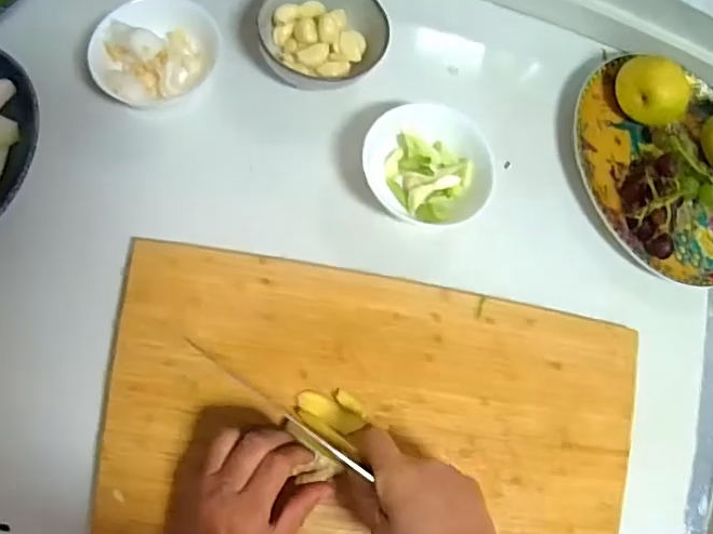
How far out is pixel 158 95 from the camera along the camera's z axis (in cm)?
55.4

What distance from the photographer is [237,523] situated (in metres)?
0.410

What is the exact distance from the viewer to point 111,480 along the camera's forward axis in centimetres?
46.3

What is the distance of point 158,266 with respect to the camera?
508mm

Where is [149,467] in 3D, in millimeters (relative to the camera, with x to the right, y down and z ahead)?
(-158, 149, 471)

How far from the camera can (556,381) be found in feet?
1.822

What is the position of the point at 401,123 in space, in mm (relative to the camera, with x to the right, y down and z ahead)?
(40, -130, 589)

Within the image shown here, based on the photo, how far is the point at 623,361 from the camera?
1.889 feet

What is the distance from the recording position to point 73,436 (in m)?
0.479

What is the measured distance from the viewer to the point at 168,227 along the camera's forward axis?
53.9 centimetres

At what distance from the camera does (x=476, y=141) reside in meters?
0.581
